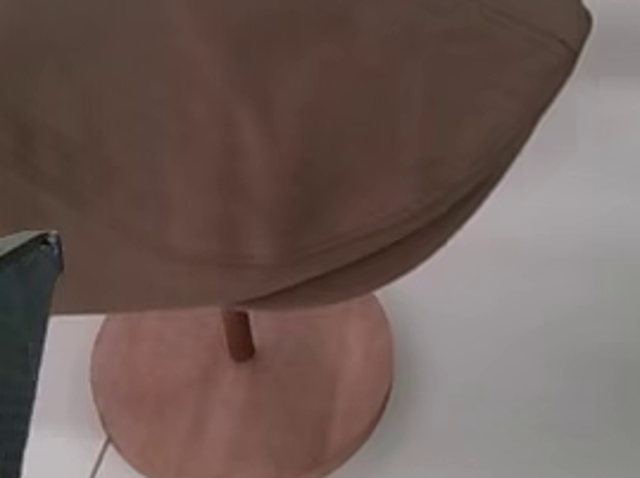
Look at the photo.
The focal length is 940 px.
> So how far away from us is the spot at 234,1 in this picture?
around 0.242 m
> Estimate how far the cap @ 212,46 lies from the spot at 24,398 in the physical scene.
around 0.161 m
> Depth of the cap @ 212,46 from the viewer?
around 0.240 m
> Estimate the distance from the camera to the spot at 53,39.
around 0.240 m
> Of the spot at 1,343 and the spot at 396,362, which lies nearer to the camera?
the spot at 1,343
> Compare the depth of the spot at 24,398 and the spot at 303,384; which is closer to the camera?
the spot at 24,398
